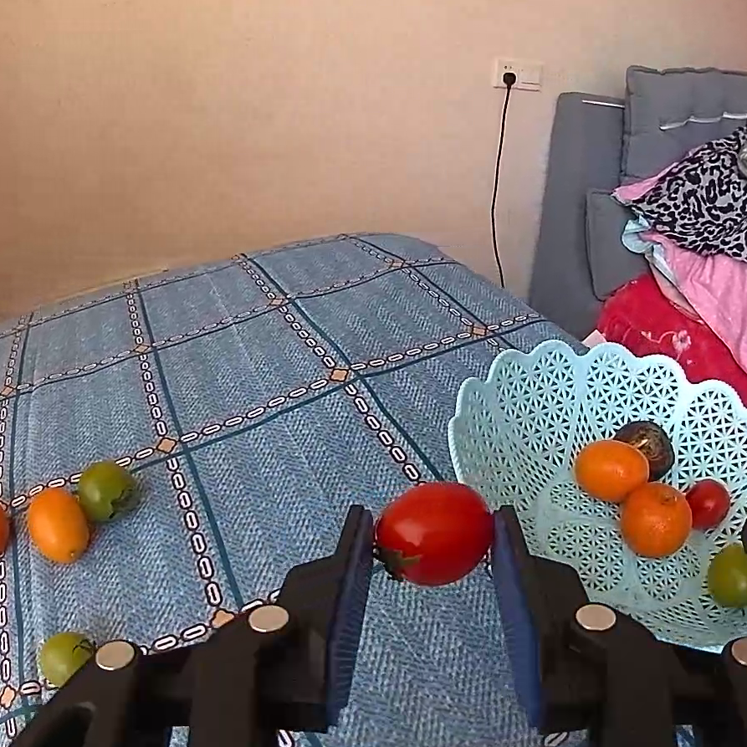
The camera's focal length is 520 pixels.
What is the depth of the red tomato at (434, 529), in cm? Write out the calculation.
Physical size ≈ 2.4 cm
Opposite edges: (434, 482), (434, 586)
Size in the image = 586 - 482 = 104 px
Depth = focal length · physical size / size in the image = 520 · 2.4 / 104 = 12.0 cm
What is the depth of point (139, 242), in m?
0.975
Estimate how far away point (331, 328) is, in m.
0.390
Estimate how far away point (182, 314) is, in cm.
42.1
